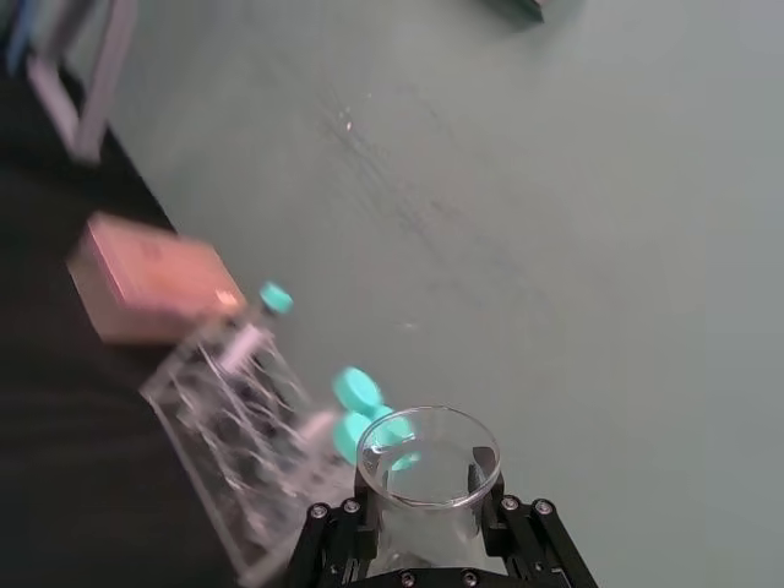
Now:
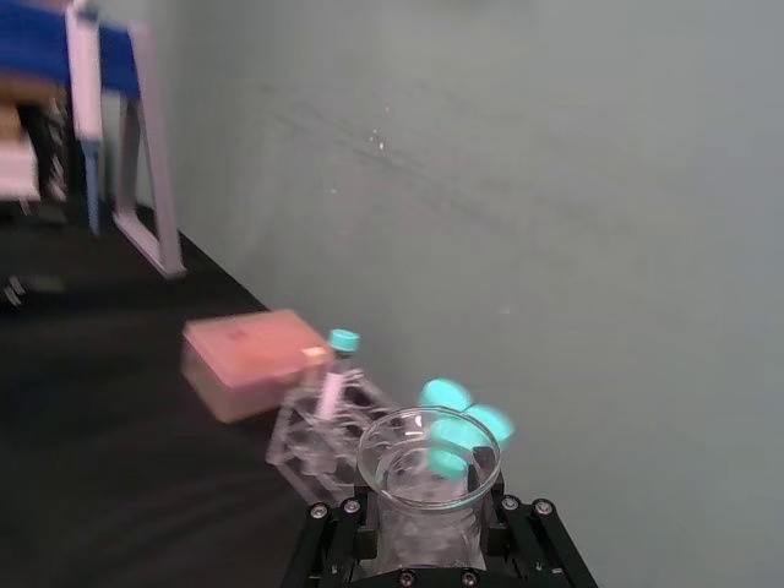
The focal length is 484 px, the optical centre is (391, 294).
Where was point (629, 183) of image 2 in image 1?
[558, 255]
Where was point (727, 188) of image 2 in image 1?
[632, 290]
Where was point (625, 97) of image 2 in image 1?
[582, 181]
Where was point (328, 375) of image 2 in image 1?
[249, 329]
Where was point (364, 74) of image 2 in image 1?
[358, 51]
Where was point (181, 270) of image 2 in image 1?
[95, 159]
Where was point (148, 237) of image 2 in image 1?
[68, 108]
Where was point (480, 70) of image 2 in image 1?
[470, 100]
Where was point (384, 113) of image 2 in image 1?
[363, 97]
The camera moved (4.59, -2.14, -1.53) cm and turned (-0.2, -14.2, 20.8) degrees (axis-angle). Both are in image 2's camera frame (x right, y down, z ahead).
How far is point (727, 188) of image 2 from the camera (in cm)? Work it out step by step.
In image 1: (632, 290)
Lens distortion: small
With the camera's turn undone = (632, 290) rotated by (0.2, 14.2, -20.8) degrees = (782, 163)
Disparity in x = 782 - 727 = 55 px
Pixels from centre = 782 - 391 = 391 px
Depth = (focal length * move right - pixels from centre * move ahead) / disparity = (484 * 4.59 - 391 * (-1.53)) / 55 = (2221.56 - (-598.23)) / 55 = 2819.79 / 55 = 51.3 cm
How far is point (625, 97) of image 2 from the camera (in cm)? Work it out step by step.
In image 1: (582, 181)
Lens distortion: small
With the camera's turn undone = (582, 181) rotated by (0.2, 14.2, -20.8) degrees = (672, 73)
Disparity in x = 672 - 625 = 47 px
Pixels from centre = 672 - 391 = 281 px
Depth = (focal length * move right - pixels from centre * move ahead) / disparity = (484 * 4.59 - 281 * (-1.53)) / 47 = (2221.56 - (-429.93)) / 47 = 2651.49 / 47 = 56.4 cm
